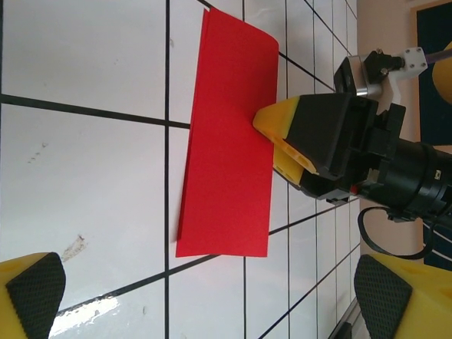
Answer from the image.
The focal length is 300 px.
<question>What direction, left or right, puts the gripper in line with the strip at (230, 147)?</question>
<answer>right</answer>
<question>How much more forward travel do the fingers need to be level with the strip at (230, 147)? A rough figure will do.</question>
<answer>161 mm</answer>
